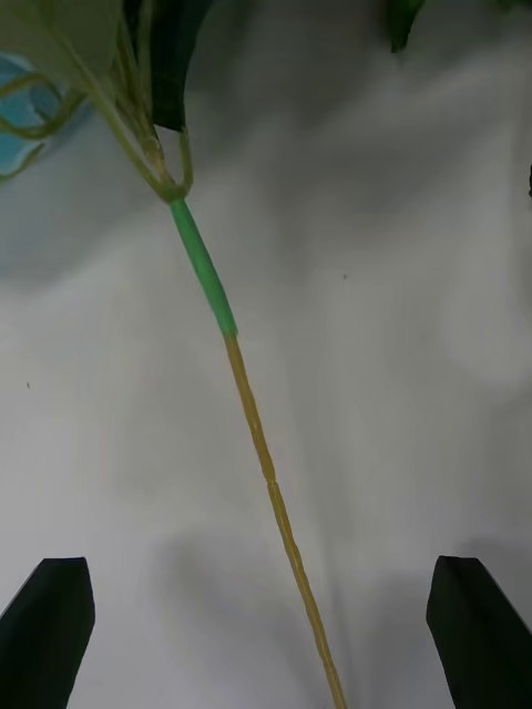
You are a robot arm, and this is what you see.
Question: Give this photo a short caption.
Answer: Plant stem between two gripper fingers

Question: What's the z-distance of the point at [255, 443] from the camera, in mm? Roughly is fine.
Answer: The camera is 126 mm from the point at [255, 443].

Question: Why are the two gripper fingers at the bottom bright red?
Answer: They aren't red; they're black.

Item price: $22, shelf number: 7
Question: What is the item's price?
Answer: $22

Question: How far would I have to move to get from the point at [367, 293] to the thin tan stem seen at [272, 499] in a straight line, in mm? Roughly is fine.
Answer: About 64 mm apart.

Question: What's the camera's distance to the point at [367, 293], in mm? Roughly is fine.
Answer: Looks like 119 mm.

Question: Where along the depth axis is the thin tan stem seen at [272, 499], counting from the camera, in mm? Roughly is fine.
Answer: Roughly 125 mm from the viewpoint.

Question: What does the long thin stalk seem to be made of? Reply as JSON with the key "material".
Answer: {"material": "plastic"}

